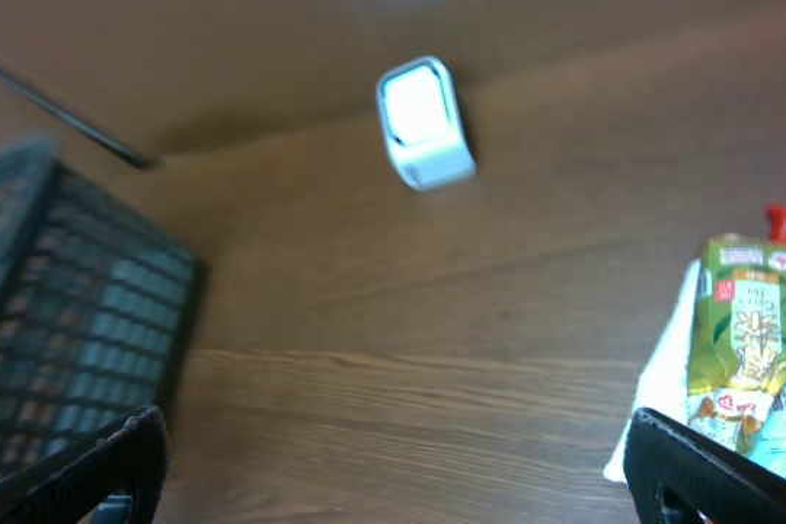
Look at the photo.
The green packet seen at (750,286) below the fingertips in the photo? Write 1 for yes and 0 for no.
0
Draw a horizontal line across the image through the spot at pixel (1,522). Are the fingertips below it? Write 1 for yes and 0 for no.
0
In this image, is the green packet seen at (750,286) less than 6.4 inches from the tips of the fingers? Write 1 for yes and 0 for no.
0
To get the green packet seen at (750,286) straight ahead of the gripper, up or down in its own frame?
down
